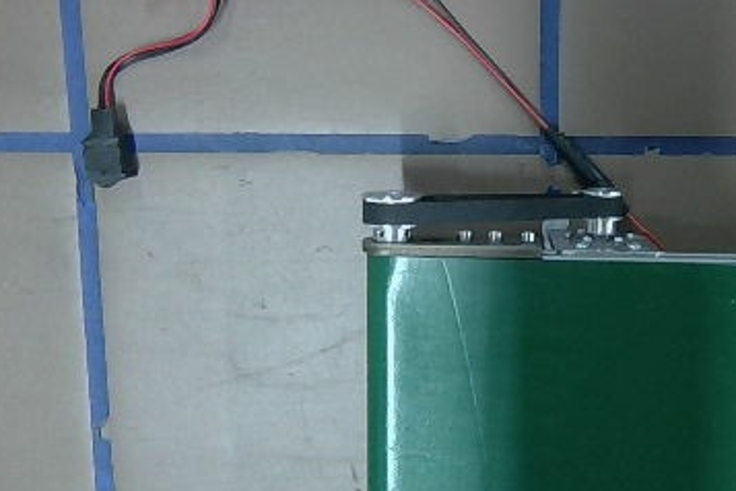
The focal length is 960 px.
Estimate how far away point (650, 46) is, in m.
0.48
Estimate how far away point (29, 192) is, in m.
0.49
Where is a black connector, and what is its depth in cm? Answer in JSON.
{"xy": [110, 143], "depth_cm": 47.1}
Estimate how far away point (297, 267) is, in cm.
50.0
